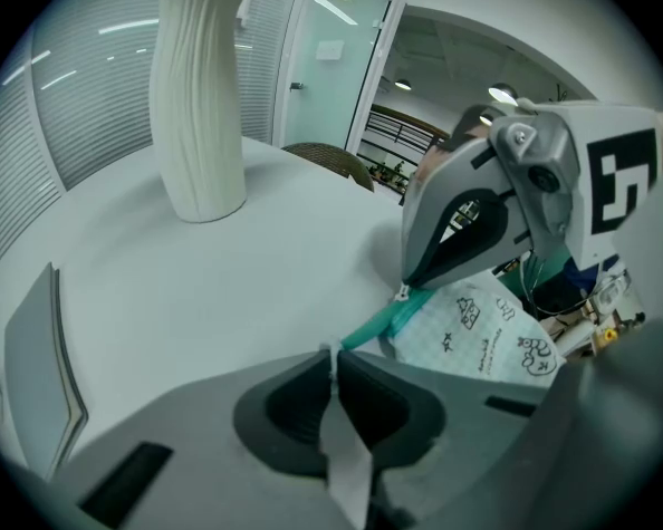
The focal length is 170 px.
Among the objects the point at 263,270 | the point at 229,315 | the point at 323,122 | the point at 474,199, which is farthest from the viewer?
the point at 323,122

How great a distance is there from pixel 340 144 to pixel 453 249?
6.357 feet

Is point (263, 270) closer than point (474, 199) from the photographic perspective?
No

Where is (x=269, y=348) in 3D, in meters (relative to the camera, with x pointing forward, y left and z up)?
(0.101, 0.041, -0.055)

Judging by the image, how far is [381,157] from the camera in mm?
2173

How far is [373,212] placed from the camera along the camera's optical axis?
0.753 ft

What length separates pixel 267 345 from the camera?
102mm

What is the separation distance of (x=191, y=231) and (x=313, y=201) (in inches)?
5.84

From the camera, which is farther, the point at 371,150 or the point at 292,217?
the point at 371,150

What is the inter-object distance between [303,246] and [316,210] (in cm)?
6.6

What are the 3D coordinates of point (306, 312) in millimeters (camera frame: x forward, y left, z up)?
(122, 19, -36)

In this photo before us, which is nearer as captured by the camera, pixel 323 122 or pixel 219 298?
pixel 219 298

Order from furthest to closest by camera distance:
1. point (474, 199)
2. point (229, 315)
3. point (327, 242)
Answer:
point (327, 242), point (229, 315), point (474, 199)

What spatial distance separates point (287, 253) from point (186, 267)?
0.300 feet

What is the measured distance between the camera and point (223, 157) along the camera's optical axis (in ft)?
0.41

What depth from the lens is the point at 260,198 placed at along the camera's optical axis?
0.20m

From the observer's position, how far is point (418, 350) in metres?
0.10

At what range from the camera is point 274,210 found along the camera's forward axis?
0.620 feet

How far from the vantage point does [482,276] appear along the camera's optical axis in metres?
0.19

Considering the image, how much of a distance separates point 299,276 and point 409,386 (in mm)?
112

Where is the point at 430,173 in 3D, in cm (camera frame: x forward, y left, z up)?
(8.4, -5.8, 5.4)

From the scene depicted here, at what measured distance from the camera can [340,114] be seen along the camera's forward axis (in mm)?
1348

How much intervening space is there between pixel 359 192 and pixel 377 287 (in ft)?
0.58
